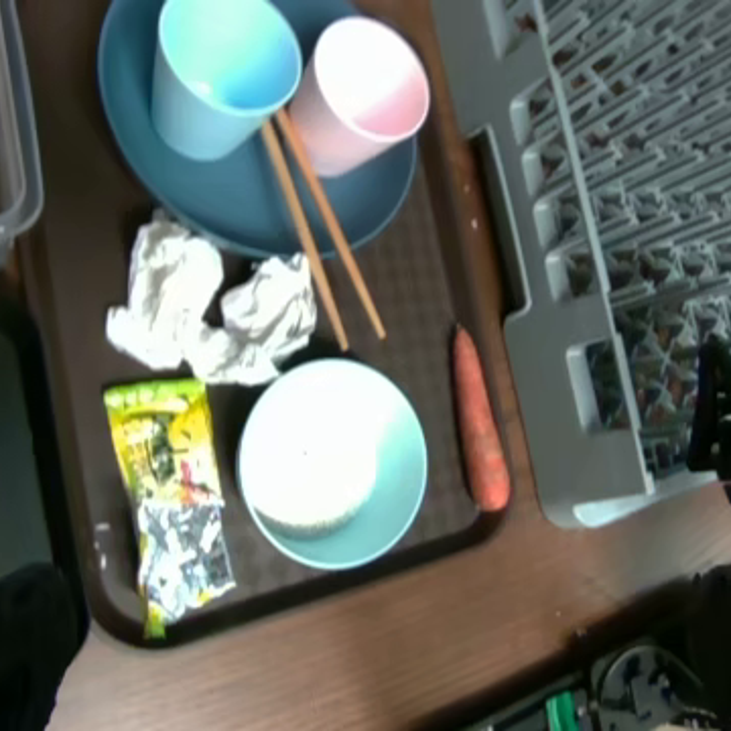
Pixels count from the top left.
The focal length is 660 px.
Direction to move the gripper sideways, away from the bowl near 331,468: right.
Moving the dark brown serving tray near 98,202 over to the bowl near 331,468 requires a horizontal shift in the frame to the right.
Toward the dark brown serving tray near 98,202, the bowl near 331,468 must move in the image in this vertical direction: up.
